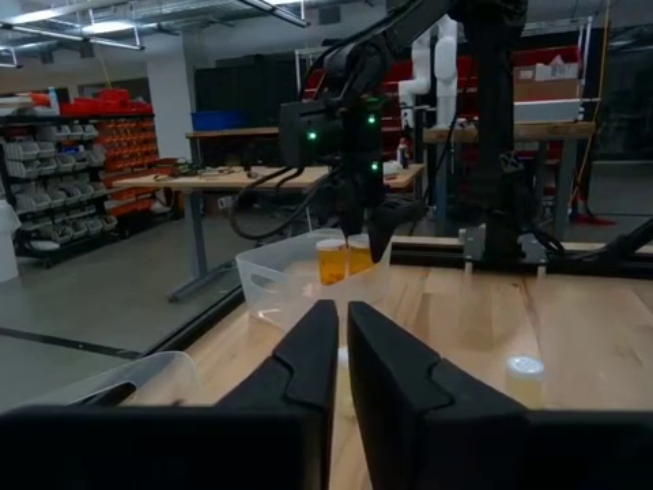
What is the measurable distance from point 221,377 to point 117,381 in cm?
10.2

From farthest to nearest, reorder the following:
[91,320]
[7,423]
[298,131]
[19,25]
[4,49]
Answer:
[4,49], [19,25], [91,320], [298,131], [7,423]

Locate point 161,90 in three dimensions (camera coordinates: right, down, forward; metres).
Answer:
(-2.185, -2.036, 5.717)

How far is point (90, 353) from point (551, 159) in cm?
302.4

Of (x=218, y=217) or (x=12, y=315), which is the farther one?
(x=218, y=217)

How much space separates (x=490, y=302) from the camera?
622 millimetres

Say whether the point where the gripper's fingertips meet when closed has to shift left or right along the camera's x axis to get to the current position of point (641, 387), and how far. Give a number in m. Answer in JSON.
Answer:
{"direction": "right", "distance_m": 0.290}

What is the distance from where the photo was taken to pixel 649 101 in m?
4.934

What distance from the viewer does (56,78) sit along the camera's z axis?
18.769 feet

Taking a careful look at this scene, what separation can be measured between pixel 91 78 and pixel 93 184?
2273mm

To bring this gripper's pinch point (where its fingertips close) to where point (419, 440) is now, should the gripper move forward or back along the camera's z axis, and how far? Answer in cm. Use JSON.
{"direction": "back", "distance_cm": 5.0}

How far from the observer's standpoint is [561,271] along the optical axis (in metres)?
0.715

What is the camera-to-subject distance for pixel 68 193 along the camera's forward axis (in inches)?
161.28

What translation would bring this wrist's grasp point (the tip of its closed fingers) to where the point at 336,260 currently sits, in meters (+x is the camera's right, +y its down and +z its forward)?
(0.009, 0.004, 0.569)

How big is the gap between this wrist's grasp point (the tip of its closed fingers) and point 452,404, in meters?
0.051

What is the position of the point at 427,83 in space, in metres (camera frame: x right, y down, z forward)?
(0.663, -1.061, 2.934)

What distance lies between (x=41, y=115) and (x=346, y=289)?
14.195 ft

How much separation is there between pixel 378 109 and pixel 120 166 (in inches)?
186.81

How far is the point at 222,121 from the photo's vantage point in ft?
14.226

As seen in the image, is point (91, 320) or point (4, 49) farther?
point (4, 49)

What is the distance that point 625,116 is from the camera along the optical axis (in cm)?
506.0

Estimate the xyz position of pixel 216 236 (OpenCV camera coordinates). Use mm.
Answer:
(-1145, -91, 4549)

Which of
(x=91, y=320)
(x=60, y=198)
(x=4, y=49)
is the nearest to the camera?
(x=91, y=320)

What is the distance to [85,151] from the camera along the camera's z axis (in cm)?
425.2

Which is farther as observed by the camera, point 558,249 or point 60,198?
point 60,198

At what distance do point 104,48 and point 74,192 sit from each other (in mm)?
2649

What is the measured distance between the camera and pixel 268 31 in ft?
18.173
